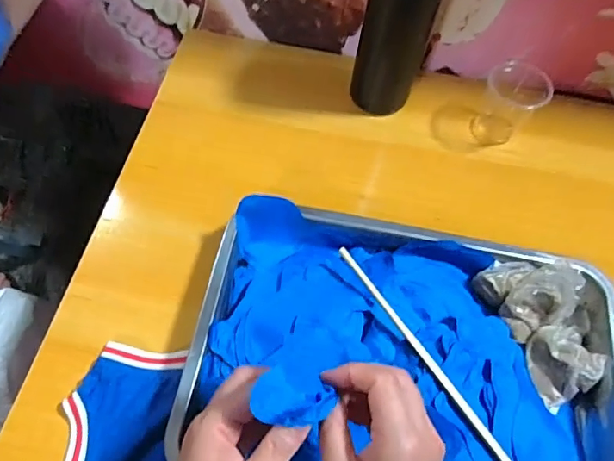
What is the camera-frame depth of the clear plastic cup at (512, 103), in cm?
54.1
